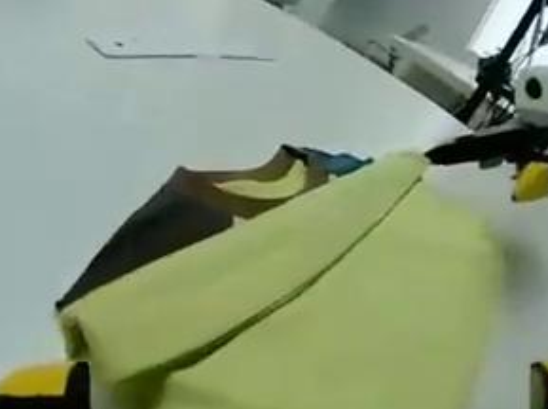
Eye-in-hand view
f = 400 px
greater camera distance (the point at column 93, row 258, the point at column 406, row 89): The point at column 406, row 89.
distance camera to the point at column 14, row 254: 15.9 cm.
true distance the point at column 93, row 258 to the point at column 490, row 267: 32.3 cm.
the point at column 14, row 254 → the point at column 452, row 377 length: 24.5 cm.
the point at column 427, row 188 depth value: 39.6 cm.
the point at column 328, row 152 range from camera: 38.5 cm.
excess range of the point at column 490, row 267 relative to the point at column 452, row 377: 12.3 cm.
